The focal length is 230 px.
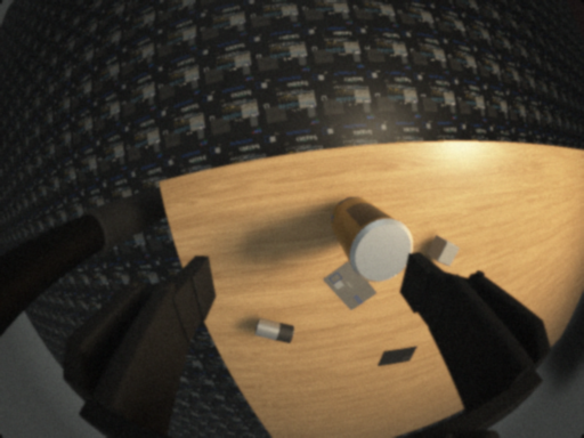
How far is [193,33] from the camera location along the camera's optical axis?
765mm

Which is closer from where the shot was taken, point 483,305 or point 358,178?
point 483,305

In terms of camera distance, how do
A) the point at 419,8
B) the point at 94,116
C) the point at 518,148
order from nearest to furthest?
the point at 518,148 → the point at 419,8 → the point at 94,116

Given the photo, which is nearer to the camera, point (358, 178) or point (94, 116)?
point (358, 178)

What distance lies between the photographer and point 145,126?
2.925 ft

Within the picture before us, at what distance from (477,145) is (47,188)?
227.5 centimetres

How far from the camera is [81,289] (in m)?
1.19

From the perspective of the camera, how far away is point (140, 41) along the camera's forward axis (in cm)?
75.2

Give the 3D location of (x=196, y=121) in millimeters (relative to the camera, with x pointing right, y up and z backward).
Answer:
(-433, 443, -896)

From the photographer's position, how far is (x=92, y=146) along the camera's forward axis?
2.968ft

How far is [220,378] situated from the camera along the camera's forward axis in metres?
1.36

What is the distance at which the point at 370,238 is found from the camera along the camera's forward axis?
0.628 feet

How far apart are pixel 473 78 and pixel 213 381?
270.7cm

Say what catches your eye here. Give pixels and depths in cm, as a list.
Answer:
- battery [274,330]: 33.5 cm
- can [371,238]: 19.1 cm
- cube [443,250]: 29.0 cm
- card [349,286]: 34.3 cm

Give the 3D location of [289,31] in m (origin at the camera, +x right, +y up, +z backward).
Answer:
(-0.013, 0.855, -0.778)

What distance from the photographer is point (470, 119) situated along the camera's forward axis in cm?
86.2

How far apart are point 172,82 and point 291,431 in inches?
59.48

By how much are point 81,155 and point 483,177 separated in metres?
1.77
